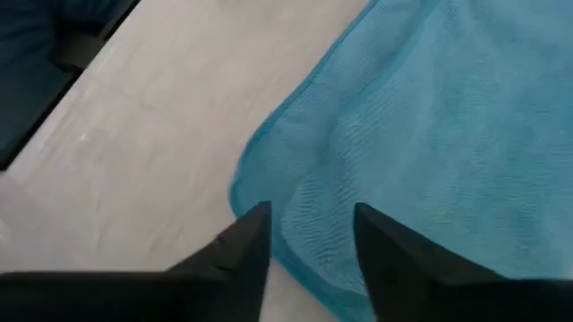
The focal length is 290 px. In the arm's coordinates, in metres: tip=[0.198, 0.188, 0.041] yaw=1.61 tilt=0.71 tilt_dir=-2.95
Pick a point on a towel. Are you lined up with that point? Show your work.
Towel: pixel (421, 129)
Where the gripper would land if lowered vertically: (318, 223)
Error right in the image ≈ 0.057 m
Error up in the image ≈ 0.050 m
Image right, in the arm's axes = (cos(yaw), sin(yaw)) = (cos(1.61), sin(1.61)) = (-0.039, 0.999)
Image up, in the arm's axes = (-sin(yaw), cos(yaw)) = (-0.999, -0.039)
Move = error right · image right + error up · image up = 0.057 · (-0.039, 0.999) + 0.050 · (-0.999, -0.039) = (-0.052, 0.055) m
Goal = tip + move = (0.198, 0.188) + (-0.052, 0.055) = (0.146, 0.243) m
Distance to move = √((-0.052)² + 0.055²) = 0.076 m
Lined up (within 0.02 m)? 0.076 ≥ 0.02, so no
